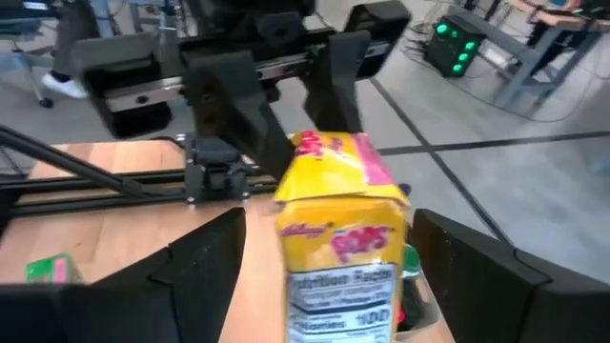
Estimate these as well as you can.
The fingertips would draw level with the green box at [53, 270] after a forward move of 20.6 cm.
The end effector points straight at the green box at [53, 270] after shifting 31.2 cm to the left and 18.7 cm down.
To be aimed dead at the yellow cereal box at [339, 198], I should move in my camera view up.
